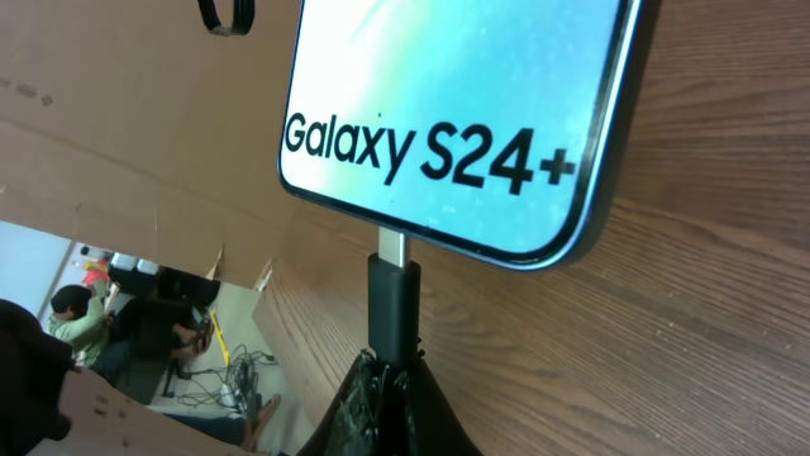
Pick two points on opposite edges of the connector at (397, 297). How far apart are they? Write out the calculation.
Physical size: about 1.1 cm
Edges: (368, 297), (419, 297)
Size in pixels = 419 - 368 = 51 px
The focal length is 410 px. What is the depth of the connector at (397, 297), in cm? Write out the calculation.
Distance from the camera = focal length * physical size / size in pixels = 410 * 1.1 / 51 = 8.8 cm
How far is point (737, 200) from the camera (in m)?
0.30
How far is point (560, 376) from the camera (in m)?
0.36
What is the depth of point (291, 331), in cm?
72.8
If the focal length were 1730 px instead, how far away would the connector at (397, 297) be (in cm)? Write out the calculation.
Distance from the camera = focal length * physical size / size in pixels = 1730 * 1.1 / 51 = 37.3 cm
